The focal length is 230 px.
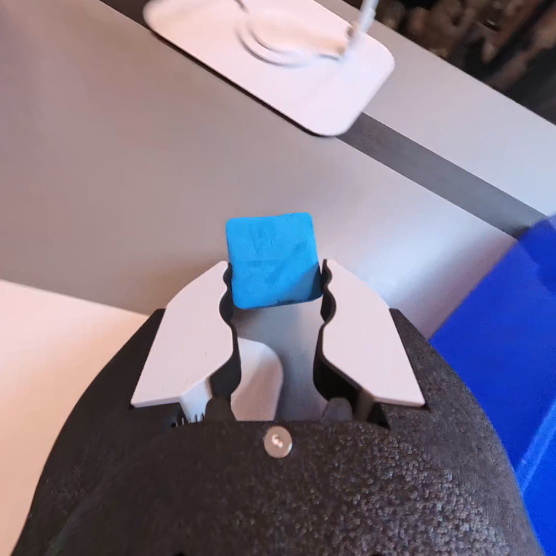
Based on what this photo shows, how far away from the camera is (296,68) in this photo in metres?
0.237

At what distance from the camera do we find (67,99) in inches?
7.54

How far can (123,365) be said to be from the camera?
0.070 m

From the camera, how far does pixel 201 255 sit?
0.568 feet

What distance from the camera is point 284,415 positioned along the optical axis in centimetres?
15.2

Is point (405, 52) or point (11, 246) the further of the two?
point (405, 52)

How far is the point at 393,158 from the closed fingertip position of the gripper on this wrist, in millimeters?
178

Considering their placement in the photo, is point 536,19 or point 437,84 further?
point 536,19

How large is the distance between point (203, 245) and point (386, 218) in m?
0.159

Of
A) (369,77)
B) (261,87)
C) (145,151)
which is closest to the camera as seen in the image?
(145,151)

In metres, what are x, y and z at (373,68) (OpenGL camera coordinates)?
(0.105, 0.228, -0.255)

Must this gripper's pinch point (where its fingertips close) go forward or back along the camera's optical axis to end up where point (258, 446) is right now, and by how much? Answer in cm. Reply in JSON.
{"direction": "back", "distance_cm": 9.5}

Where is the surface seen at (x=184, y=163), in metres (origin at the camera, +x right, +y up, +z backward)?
(-0.077, 0.094, -0.192)

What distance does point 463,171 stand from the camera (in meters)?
0.238

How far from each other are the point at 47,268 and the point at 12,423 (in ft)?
0.298

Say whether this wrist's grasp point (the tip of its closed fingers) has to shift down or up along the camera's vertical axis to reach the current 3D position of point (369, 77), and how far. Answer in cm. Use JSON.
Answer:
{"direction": "up", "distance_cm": 20.6}

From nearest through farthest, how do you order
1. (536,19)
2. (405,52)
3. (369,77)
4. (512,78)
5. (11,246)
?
(11,246)
(369,77)
(405,52)
(536,19)
(512,78)

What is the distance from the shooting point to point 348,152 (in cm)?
22.2

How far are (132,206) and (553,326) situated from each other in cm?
27.6

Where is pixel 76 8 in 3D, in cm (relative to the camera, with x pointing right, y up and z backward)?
(-19.0, 25.3, -22.0)

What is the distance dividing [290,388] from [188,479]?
121mm

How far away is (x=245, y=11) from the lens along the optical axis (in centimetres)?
24.7

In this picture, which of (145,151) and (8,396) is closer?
(8,396)

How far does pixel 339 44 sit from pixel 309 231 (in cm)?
25.9

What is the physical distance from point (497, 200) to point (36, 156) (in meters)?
0.406

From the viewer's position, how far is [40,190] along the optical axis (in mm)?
168

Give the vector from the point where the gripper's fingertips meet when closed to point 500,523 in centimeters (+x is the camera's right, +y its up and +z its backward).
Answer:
(4.0, -5.2, 10.2)
